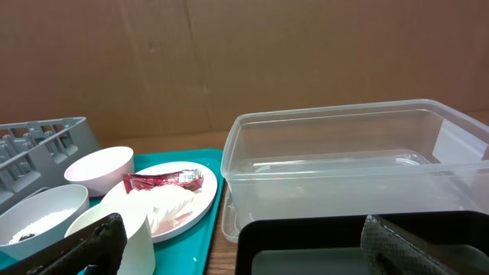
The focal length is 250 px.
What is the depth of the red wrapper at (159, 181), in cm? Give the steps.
Physical size ≈ 13.5 cm
Edges: (124, 183), (202, 179)
Size in pixels = √((202 − 124)² + (183 − 179)²) = 78 px
Distance from the camera = focal length × physical size / size in pixels = 250 × 13.5 / 78 = 43.3 cm
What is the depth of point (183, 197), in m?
0.39
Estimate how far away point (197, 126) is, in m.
0.65
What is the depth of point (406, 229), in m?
0.26
